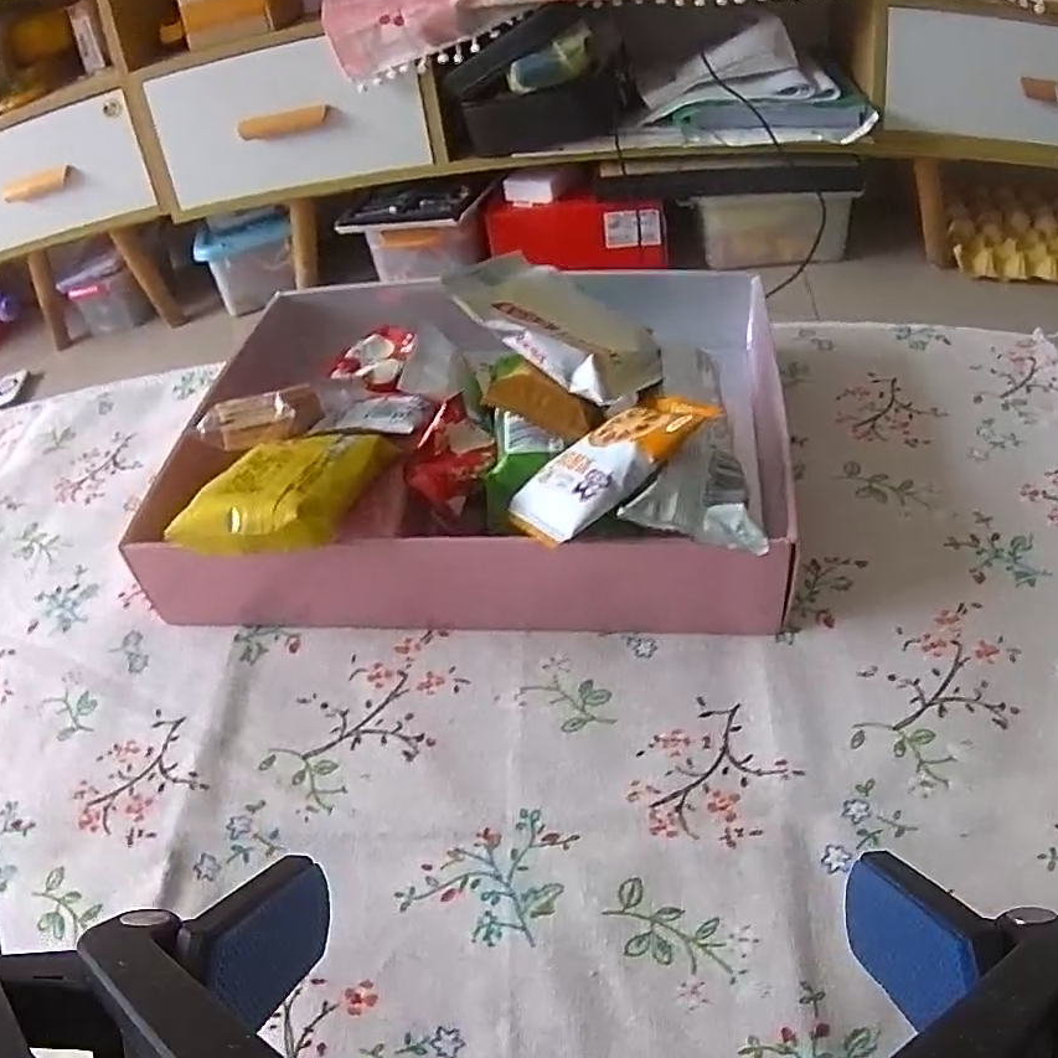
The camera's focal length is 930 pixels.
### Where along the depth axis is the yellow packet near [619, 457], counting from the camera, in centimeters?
The yellow packet near [619, 457] appears at a camera distance of 29.5 cm.

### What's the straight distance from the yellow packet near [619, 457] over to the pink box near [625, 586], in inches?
Straight-line distance, the yellow packet near [619, 457] to the pink box near [625, 586]: 1.8 in.

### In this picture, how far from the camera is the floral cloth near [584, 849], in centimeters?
In this image, the depth of the floral cloth near [584, 849] is roughly 27.6 cm.

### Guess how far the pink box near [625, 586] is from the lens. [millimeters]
The pink box near [625, 586] has a depth from the camera of 314 mm.

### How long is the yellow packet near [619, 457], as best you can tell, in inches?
The physical length of the yellow packet near [619, 457] comes to roughly 2.9 in.

